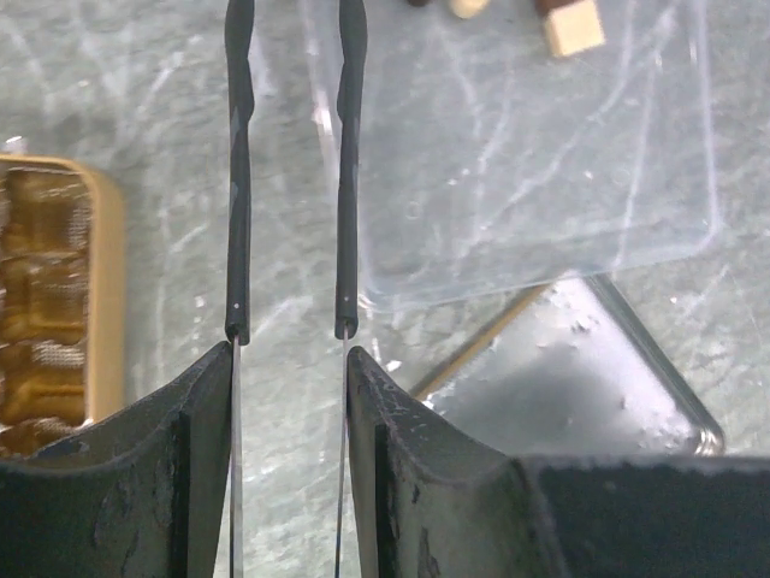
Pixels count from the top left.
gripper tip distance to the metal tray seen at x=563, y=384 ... 10.7 inches.
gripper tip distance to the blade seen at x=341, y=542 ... 9.7 inches.
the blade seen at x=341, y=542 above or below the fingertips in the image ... Below.
